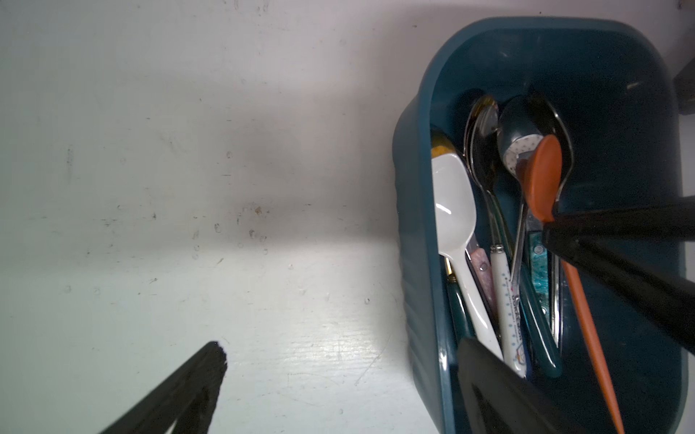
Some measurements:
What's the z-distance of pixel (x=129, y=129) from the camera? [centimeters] That's 15 cm.
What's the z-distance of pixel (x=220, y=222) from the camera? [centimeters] That's 16 cm.
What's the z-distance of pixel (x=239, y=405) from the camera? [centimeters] That's 16 cm.
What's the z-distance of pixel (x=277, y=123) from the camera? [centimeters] That's 16 cm.
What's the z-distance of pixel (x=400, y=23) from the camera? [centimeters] That's 18 cm.
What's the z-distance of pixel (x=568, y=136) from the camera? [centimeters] That's 16 cm.
